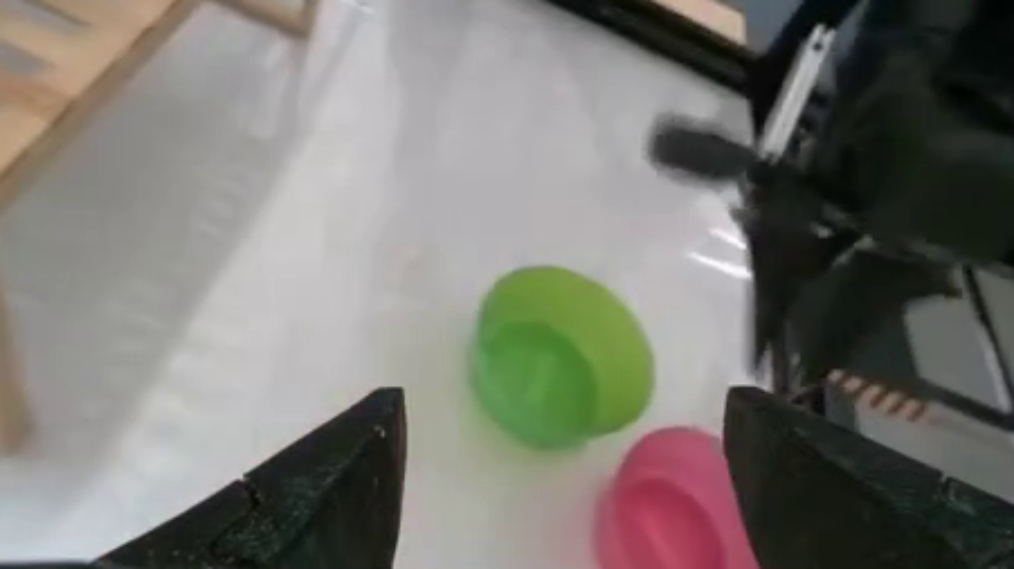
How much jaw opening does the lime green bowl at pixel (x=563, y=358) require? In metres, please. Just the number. 0.114
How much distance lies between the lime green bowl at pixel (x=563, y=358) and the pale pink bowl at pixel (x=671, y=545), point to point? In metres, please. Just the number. 0.135
